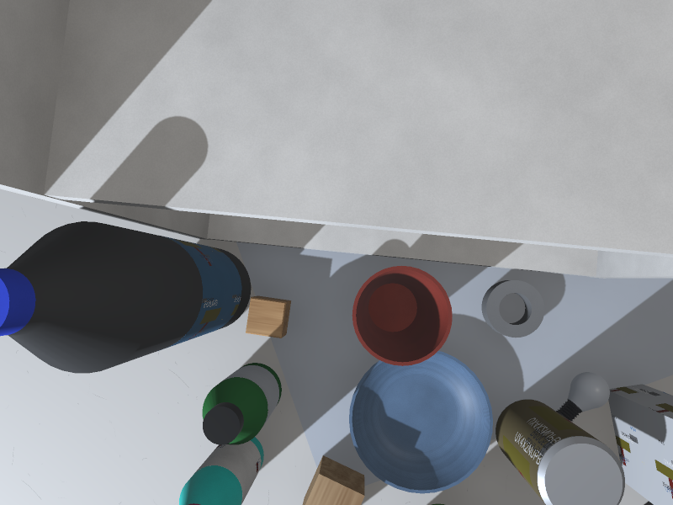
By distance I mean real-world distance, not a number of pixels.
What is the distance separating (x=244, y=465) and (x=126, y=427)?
156 mm

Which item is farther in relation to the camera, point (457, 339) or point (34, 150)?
point (457, 339)

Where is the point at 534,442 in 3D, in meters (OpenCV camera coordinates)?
(0.163, 0.156, 0.391)

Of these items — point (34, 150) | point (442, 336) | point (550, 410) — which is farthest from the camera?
point (550, 410)

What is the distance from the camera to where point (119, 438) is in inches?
19.84

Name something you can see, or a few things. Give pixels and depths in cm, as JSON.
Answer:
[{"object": "bottle", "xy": [116, 295], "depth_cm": 25.1}, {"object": "bowl", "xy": [421, 423], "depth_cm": 48.5}, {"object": "bulb", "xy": [585, 395], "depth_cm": 45.3}]

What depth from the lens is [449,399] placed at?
1.590 feet

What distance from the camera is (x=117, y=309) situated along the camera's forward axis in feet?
0.825

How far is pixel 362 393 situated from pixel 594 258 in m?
0.268

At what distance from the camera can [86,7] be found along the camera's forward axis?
0.245m

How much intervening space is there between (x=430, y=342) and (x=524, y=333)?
127 millimetres

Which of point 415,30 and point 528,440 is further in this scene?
point 528,440

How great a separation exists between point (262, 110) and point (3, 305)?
0.143 m

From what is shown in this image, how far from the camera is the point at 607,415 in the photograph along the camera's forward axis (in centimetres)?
48.1

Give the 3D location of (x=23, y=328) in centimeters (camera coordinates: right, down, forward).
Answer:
(-14.0, 3.4, 21.3)

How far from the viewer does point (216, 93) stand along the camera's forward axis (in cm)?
23.9

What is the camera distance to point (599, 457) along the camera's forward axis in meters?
0.362

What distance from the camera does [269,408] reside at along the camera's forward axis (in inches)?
16.98
